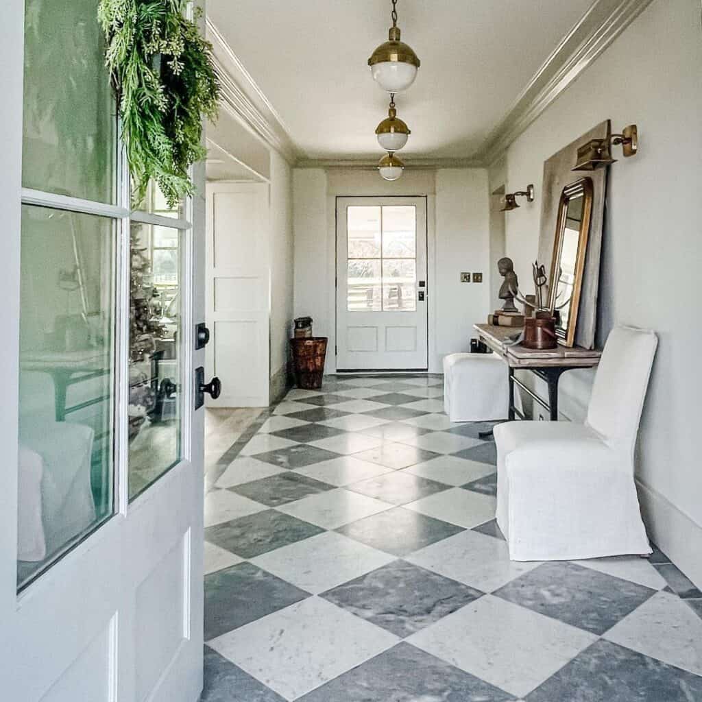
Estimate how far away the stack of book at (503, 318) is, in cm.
490.0
